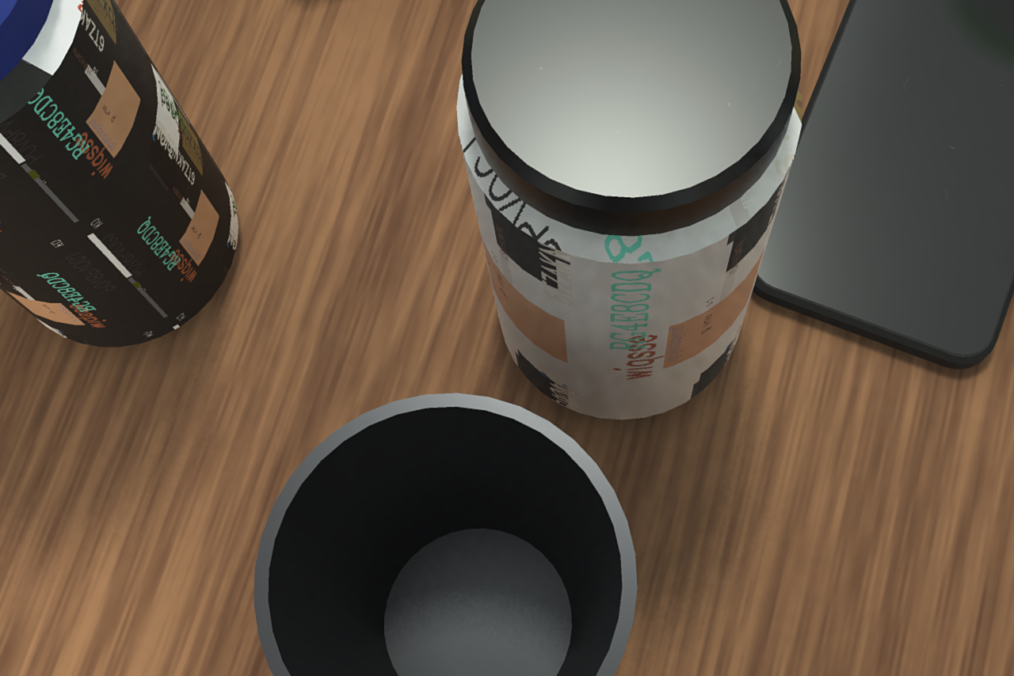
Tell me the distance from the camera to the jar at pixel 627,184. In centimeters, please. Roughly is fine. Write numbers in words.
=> Twenty-four centimetres
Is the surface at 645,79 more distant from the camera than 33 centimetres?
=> Nope
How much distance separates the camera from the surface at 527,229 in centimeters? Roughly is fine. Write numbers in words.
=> Twenty-six centimetres
